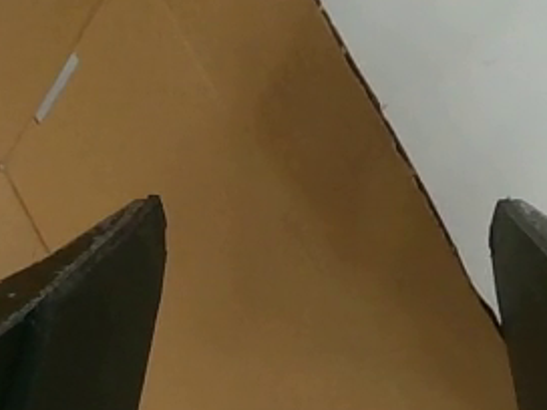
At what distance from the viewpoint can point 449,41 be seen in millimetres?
378

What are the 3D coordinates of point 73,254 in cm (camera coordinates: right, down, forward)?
(-2.8, 0.7, 11.5)

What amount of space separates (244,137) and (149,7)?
4.6 centimetres

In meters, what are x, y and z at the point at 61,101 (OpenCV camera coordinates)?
(-0.073, -0.036, 0.277)

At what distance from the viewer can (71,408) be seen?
4.00 inches

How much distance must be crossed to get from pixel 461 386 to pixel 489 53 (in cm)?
25.4

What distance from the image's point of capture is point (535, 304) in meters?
0.115

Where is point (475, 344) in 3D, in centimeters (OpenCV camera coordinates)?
(4.0, 2.7, 15.5)

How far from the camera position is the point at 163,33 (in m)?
0.207

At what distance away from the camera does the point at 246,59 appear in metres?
0.182

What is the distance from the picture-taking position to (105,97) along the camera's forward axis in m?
0.248

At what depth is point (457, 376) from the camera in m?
0.163

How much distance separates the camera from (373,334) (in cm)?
18.1

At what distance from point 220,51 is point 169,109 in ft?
0.116

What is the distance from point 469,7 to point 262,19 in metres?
0.239

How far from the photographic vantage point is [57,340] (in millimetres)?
95
